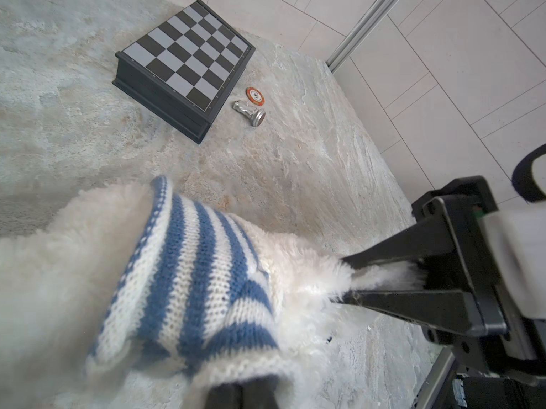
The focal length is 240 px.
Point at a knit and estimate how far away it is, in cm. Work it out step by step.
Location: (191, 308)
Endpoints: (124, 272), (275, 327)
Apparent span = sqrt((275 - 124)^2 + (327 - 272)^2) = 161 px
Physical span ≈ 5.3 cm
Distance = focal length * physical span / apparent span = 240 * 5.3 / 161 = 7.9 cm
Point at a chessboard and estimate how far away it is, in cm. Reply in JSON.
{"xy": [179, 70], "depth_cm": 31.4}
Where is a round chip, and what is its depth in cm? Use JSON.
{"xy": [255, 95], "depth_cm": 45.3}
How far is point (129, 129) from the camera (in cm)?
28.1
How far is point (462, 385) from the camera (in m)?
0.370
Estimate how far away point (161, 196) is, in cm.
9.3
